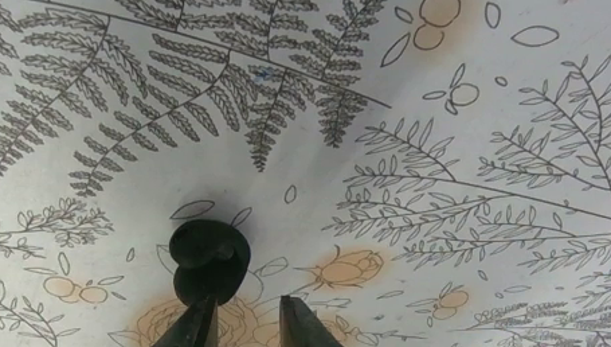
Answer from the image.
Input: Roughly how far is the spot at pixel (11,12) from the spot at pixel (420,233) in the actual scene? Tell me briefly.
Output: I get 12.1 centimetres.
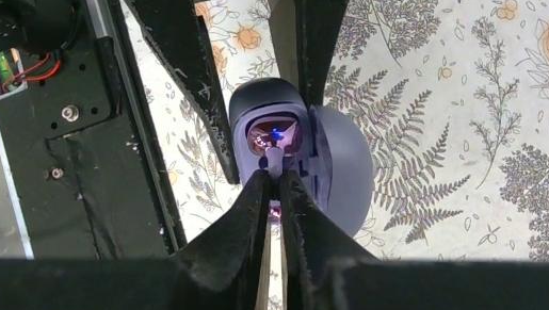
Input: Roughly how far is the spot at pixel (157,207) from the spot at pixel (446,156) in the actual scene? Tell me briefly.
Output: I get 23.9 centimetres.
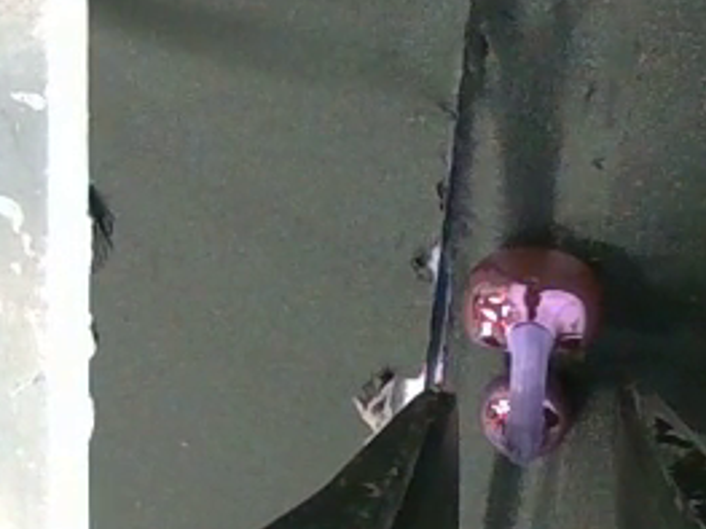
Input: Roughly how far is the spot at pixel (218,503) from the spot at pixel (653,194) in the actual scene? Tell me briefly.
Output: I get 8.9 centimetres.
